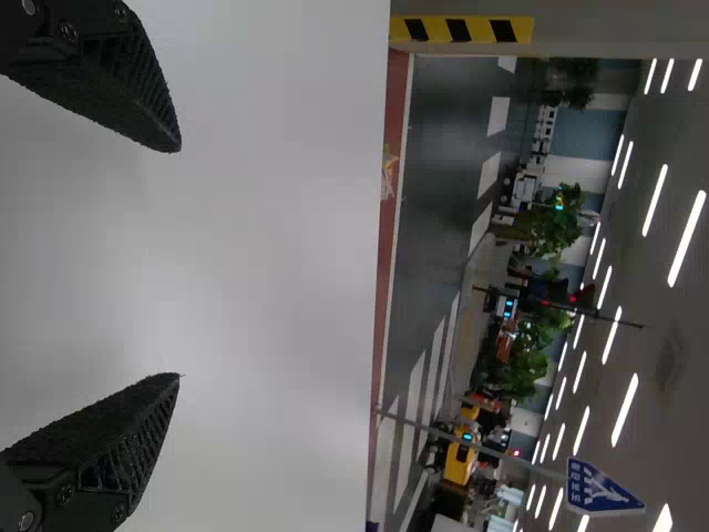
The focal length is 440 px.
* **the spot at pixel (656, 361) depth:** 17.4 ft
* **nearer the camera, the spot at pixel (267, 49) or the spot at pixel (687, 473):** the spot at pixel (267, 49)
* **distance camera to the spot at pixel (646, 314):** 19.8 ft
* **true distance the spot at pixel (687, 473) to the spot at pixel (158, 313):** 17.2 ft
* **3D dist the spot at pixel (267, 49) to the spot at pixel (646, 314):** 23.4 ft
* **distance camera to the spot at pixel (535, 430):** 34.6 ft
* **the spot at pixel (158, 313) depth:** 0.9 ft
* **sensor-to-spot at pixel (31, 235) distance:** 0.6 ft
